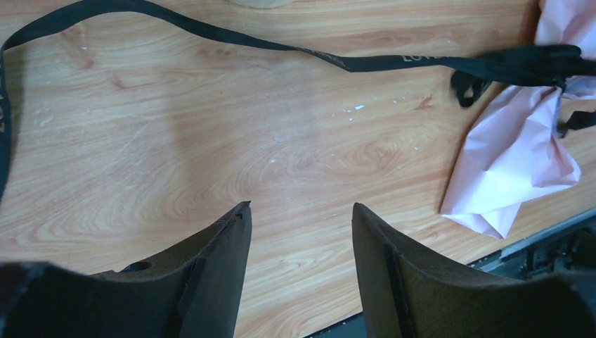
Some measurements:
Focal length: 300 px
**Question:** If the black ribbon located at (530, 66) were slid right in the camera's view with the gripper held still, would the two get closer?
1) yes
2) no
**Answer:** 2)

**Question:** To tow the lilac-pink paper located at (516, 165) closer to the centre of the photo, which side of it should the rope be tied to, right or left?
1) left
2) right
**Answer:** 1)

